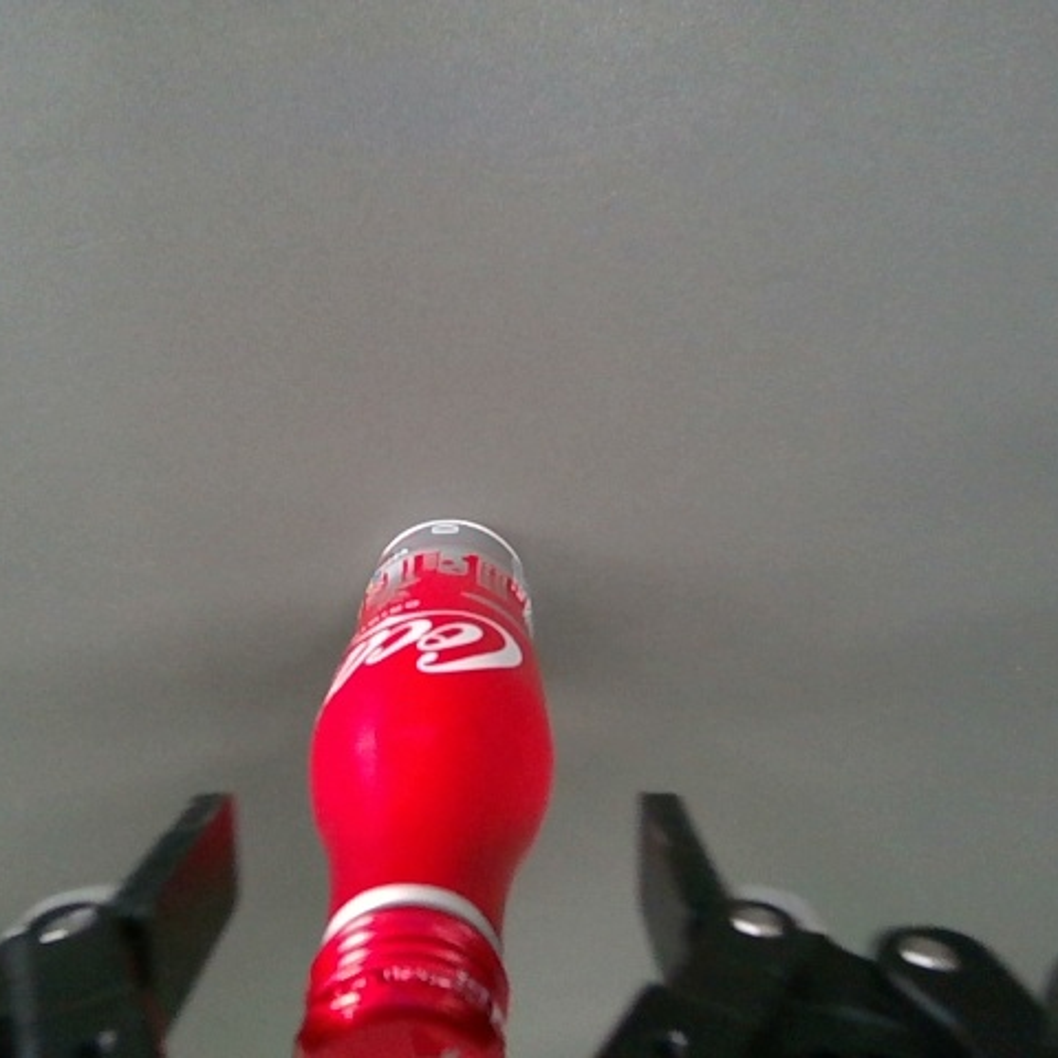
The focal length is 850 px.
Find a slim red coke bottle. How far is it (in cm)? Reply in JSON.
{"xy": [433, 743], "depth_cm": 15.6}
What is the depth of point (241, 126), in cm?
24.6
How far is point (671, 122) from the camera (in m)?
0.248
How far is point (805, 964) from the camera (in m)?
0.095
